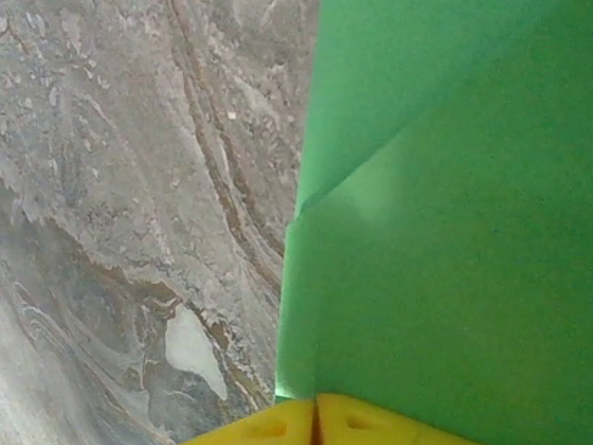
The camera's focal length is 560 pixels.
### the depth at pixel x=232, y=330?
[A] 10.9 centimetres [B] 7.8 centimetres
[A]

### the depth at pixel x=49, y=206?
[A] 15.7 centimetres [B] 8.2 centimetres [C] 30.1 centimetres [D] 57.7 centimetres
[A]

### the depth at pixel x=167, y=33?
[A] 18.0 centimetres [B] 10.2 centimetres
[B]

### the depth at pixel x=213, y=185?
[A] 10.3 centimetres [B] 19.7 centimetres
[A]

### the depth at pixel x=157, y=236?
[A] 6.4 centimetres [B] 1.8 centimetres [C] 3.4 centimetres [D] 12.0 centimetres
[D]

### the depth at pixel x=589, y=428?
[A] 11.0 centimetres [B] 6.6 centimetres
[B]

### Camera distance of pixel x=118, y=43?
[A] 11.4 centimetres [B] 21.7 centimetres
[A]

